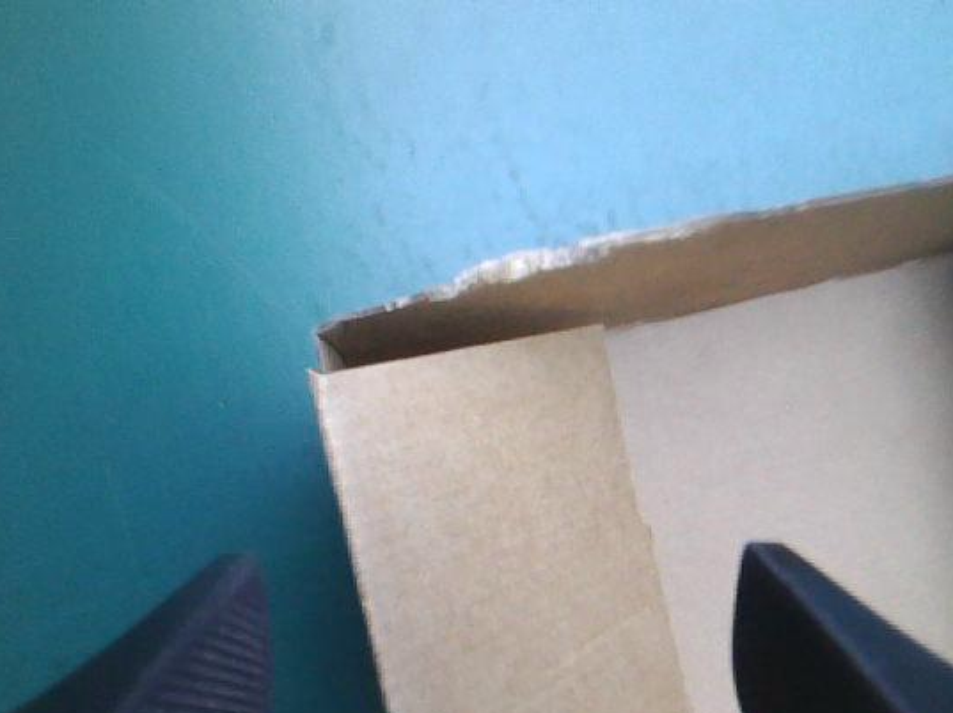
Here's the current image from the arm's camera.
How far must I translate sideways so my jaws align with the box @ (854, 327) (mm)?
right by 119
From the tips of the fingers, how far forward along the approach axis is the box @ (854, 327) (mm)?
178
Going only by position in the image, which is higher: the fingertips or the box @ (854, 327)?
the box @ (854, 327)
